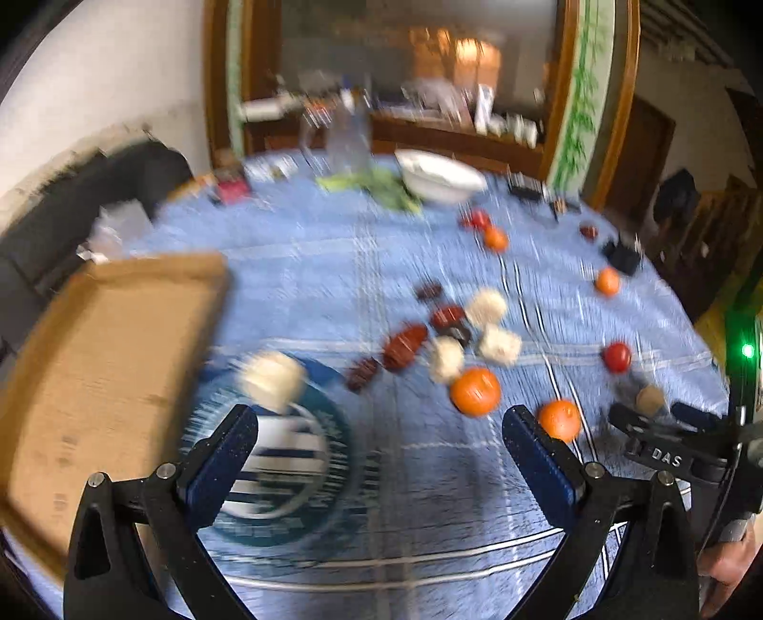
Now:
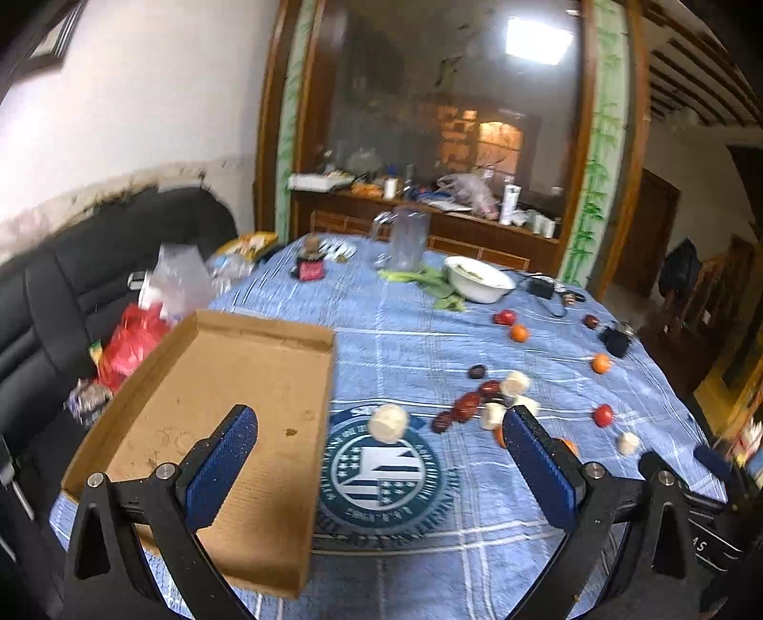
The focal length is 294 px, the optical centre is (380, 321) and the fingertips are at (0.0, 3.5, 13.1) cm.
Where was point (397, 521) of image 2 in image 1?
[278, 539]
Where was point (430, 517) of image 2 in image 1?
[329, 537]
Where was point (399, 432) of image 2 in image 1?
[292, 392]
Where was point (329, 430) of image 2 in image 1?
[195, 392]
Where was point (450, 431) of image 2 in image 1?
[376, 388]
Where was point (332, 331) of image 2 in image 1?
[221, 254]
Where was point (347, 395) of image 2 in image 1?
[232, 338]
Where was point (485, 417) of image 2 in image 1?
[434, 364]
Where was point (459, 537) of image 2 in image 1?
[375, 570]
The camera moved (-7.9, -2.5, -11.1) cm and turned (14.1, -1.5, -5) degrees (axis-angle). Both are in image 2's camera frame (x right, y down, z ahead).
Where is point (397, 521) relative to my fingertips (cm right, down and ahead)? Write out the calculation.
Same point in image 1: (278, 539)
Lens distortion: too large to triangulate
Depth ≈ 20.1 cm
Right of the camera ≈ 1.5 cm
Down from the camera ≈ 16.5 cm
Offset = (right, down, depth) − fingertips = (1.5, 16.5, 20.1) − (0.0, 3.5, 13.1) = (1.5, 13.0, 7.0) cm
Would the fingertips close on that exact spot? no
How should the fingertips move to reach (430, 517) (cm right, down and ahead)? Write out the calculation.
Same point in image 1: (329, 537)
Lens distortion: significant, but it mostly cancels in the depth
Without the rotation = (329, 537) rotated by (-14.1, 1.5, 5) degrees = (298, 667)
Parallax in y = 667 − 517 = 150 px
Pixels from centre = 667 − 321 = 346 px
Depth = (focal length × move down − pixels from centre × move ahead) / parallax = (294 × (-2.5) − 346 × (-11.1)) / 150 = (-735 − (-3840.6)) / 150 = 3105.6 / 150 = 20.7 cm
Right of the camera ≈ 4.3 cm
Down from the camera ≈ 16.7 cm
Offset = (right, down, depth) − fingertips = (4.3, 16.7, 20.7) − (0.0, 3.5, 13.1) = (4.3, 13.2, 7.6) cm
Would the fingertips close on that exact spot? no
